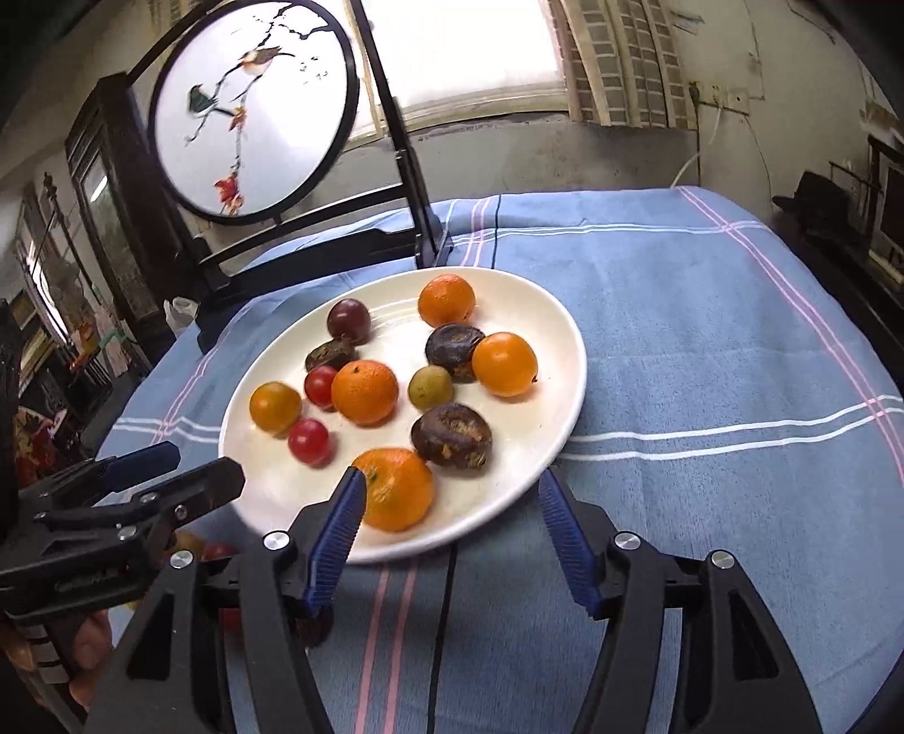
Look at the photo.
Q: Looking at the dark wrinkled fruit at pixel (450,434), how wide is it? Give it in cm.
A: 4.0 cm
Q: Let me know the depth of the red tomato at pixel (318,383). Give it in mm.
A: 229 mm
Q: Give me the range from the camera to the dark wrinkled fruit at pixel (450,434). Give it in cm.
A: 16.8 cm
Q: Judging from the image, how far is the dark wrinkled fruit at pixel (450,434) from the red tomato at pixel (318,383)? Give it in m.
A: 0.113 m
